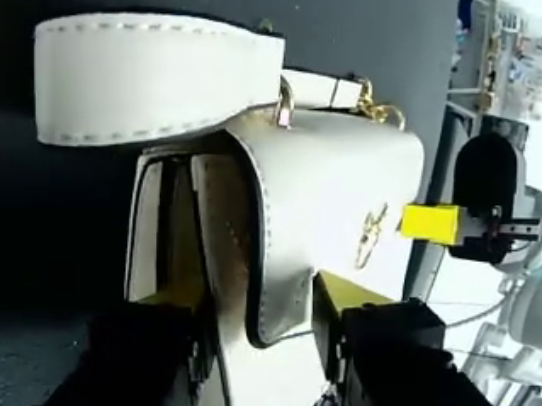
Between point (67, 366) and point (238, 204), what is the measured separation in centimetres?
8.2

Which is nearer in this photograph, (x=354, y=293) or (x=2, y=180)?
(x=2, y=180)

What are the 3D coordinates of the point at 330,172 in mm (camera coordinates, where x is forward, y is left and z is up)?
(131, -22, 11)

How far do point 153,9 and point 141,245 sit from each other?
0.238 ft

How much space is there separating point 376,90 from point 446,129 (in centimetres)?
86.2

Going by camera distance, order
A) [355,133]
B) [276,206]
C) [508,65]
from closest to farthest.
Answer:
1. [276,206]
2. [355,133]
3. [508,65]

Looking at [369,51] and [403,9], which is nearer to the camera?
[369,51]

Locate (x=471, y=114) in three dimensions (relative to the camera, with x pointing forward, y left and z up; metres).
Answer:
(3.888, -2.508, 1.016)

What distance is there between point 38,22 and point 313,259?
0.113 meters

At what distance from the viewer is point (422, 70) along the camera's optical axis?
0.380 m

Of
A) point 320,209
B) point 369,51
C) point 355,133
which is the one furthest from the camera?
point 369,51

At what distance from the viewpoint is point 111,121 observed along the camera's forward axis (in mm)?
59

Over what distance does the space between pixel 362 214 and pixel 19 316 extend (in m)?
0.142

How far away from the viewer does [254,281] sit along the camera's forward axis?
10.6 cm

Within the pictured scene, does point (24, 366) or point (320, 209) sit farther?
point (320, 209)

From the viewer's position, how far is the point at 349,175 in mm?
144

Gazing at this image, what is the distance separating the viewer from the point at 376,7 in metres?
0.218

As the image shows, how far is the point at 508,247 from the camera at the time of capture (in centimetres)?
25.4

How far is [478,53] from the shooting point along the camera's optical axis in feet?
12.332

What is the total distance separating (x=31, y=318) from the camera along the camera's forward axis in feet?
0.278

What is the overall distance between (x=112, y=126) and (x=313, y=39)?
0.132 m

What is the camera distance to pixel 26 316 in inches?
3.28

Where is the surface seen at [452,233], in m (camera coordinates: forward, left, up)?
(0.230, -0.127, -0.025)
